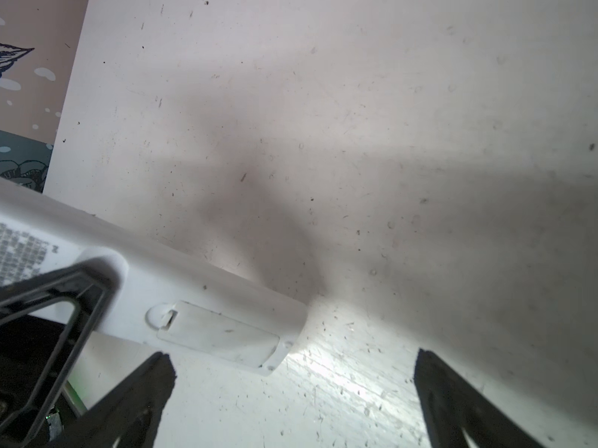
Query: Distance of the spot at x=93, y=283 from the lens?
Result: Approx. 10.1 centimetres
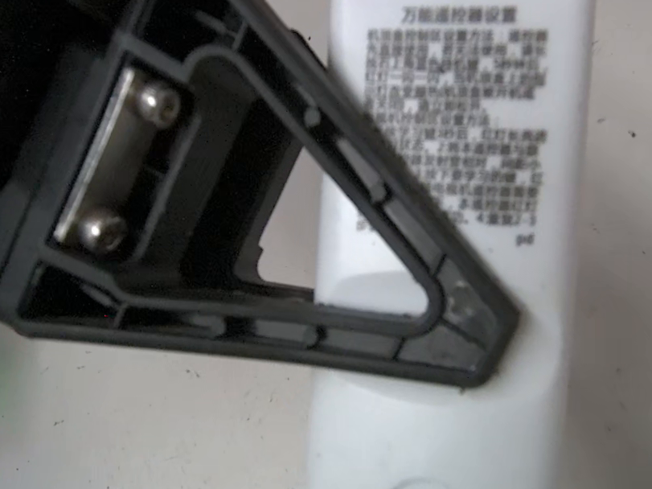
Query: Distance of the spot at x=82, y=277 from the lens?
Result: Approx. 9.1 centimetres
